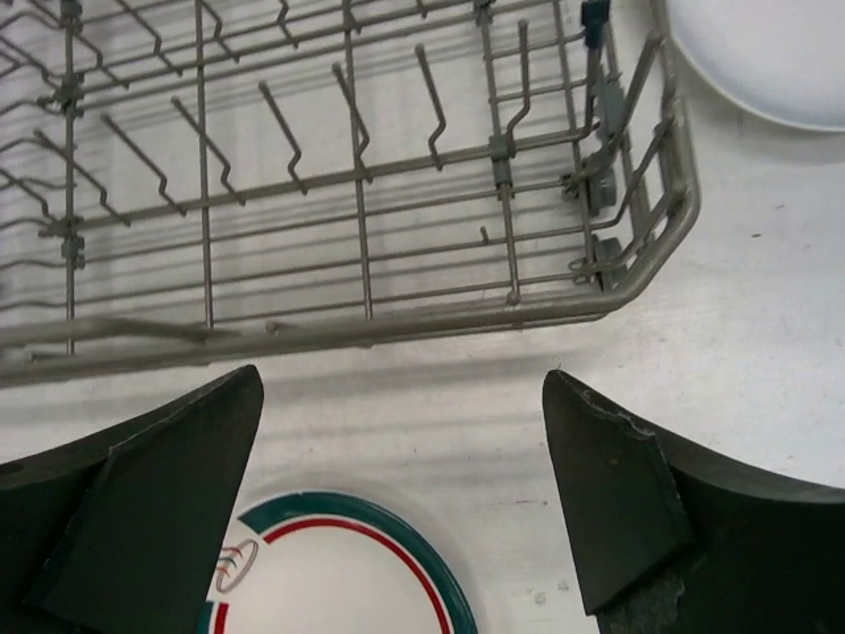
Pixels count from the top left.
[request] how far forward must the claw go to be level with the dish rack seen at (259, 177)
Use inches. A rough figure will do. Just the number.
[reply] 9
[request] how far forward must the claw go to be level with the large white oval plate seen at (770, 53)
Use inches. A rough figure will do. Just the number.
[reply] 9
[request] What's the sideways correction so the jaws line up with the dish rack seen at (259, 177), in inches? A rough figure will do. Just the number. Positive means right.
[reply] -4
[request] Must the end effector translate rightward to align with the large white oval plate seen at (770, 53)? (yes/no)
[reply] yes
